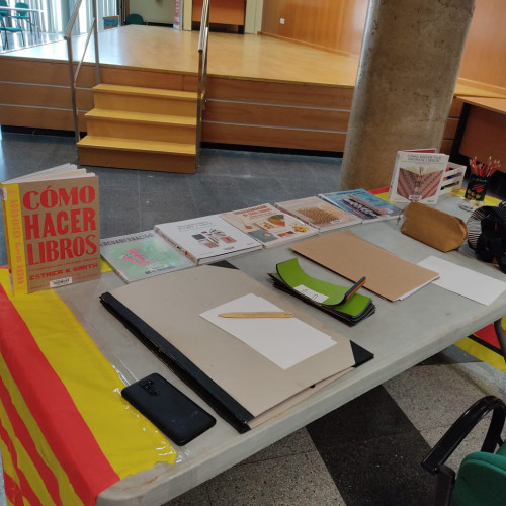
[request] Estimate depth: the brown leather pencil case at (433, 227). (in m) Round it.
[reply] about 1.8 meters
[request] how far away is the black smartphone at (168, 409) from the camera in this shot
(in m) Round it.
[reply] about 1.2 meters
[request] Need to know how long the pen holder cup at (475, 192) is before moving on. (in m) Round it.
[reply] about 0.1 meters
[request] Can the hand, opened 0.05 meters, get around the black smartphone at (168, 409)? Yes or no?
[reply] no
[request] What depth does the camera see the pen holder cup at (475, 192) at? (in m) Round it.
[reply] about 2.1 meters
